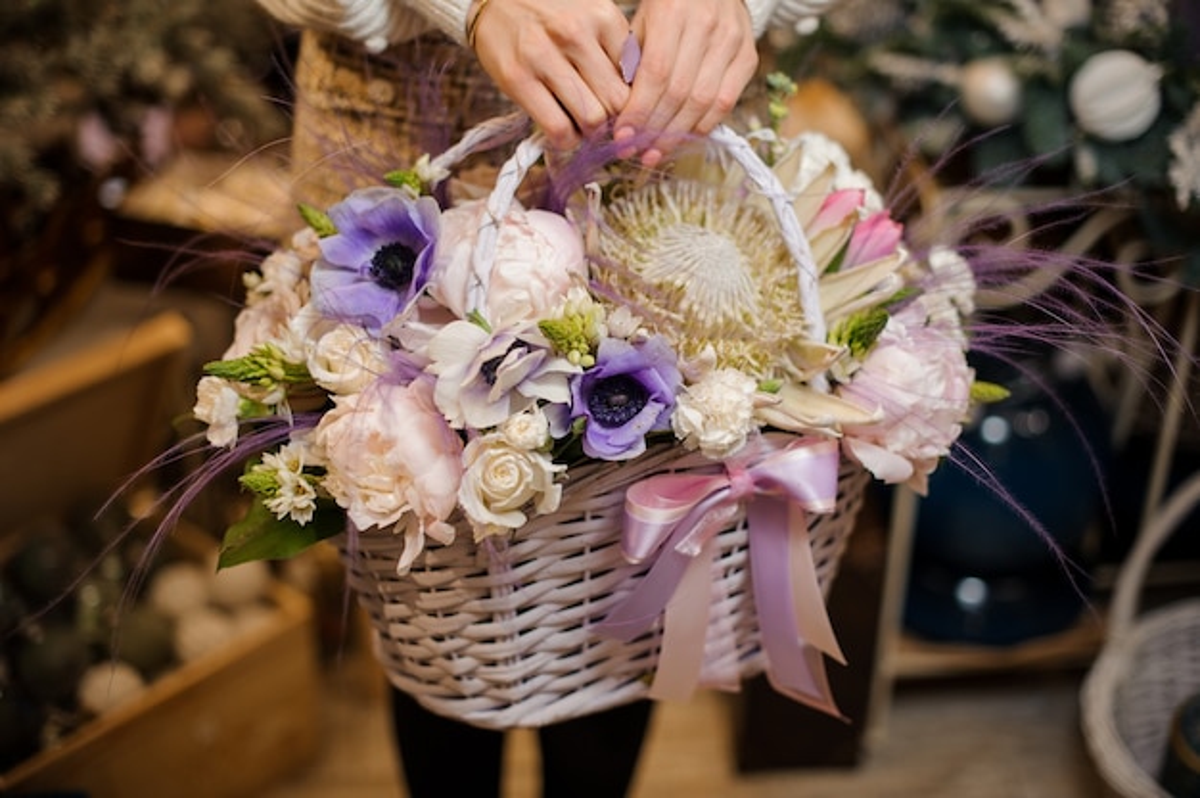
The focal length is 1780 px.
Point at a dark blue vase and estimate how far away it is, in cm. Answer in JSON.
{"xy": [990, 526], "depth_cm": 171.8}
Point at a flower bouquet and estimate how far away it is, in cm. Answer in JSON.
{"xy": [593, 415], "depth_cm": 108.8}
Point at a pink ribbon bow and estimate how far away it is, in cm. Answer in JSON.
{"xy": [773, 568], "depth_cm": 119.5}
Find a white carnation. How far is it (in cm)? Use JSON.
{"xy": [217, 409], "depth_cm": 112.6}
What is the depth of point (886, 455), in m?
1.16
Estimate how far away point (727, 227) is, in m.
1.17
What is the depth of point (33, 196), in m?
1.61
